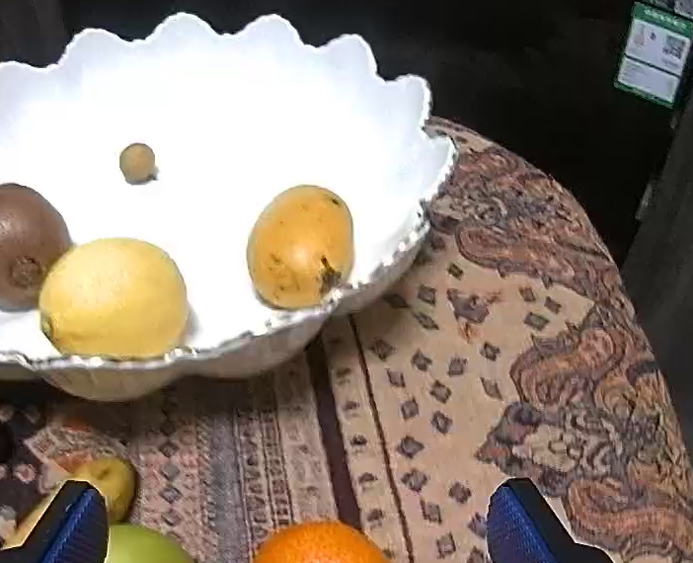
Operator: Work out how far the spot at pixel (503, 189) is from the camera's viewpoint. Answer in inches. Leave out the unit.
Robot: 14.1
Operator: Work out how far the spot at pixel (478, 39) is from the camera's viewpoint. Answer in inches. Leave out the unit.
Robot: 16.3
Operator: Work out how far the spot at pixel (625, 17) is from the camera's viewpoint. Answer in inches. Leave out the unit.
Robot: 13.8
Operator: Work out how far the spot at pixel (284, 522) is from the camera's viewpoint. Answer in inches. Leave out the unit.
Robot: 8.2
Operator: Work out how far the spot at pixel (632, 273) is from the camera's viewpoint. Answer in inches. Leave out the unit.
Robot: 18.7
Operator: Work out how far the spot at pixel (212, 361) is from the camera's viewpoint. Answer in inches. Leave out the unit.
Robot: 7.7
